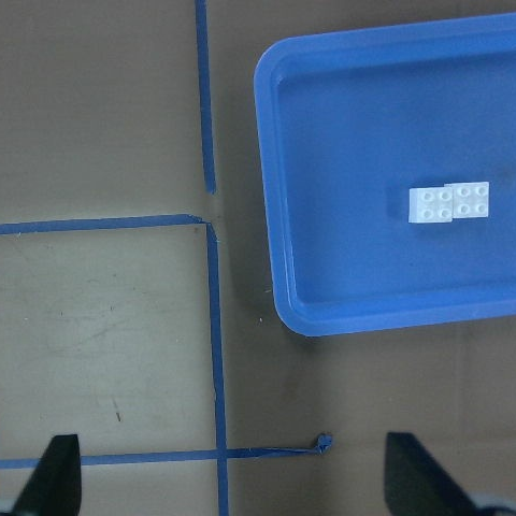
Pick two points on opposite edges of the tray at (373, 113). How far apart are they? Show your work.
Actual span ≈ 26.4 cm
Edge pixels: (392, 26), (423, 323)
Span in the image = √((423 - 392)² + (323 - 26)²) = 299 px
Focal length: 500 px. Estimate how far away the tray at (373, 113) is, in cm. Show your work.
Distance from the camera = focal length · actual span / span in the image = 500 · 26.4 / 299 = 44.1 cm
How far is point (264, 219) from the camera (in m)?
0.479
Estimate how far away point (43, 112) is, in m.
0.469
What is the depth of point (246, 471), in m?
0.510
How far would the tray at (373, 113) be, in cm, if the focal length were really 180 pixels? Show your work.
Distance from the camera = focal length · actual span / span in the image = 180 · 26.4 / 299 = 15.9 cm
